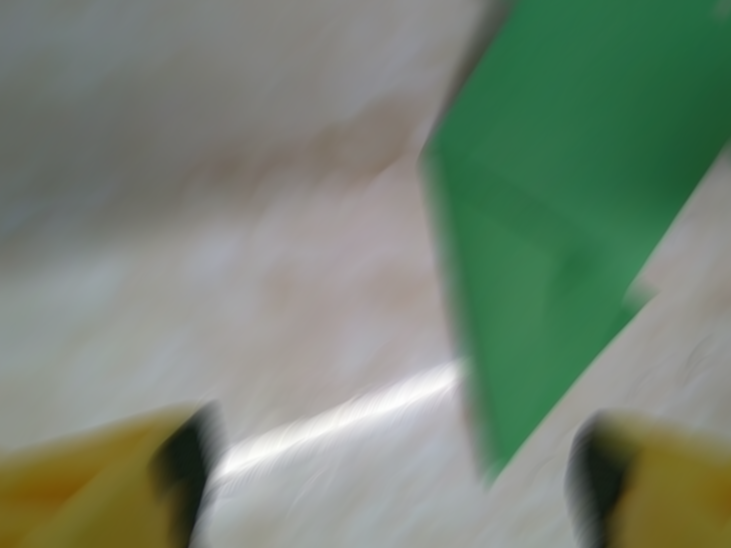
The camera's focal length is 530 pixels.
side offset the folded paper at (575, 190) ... right: 7 cm
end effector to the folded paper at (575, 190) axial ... 12 cm
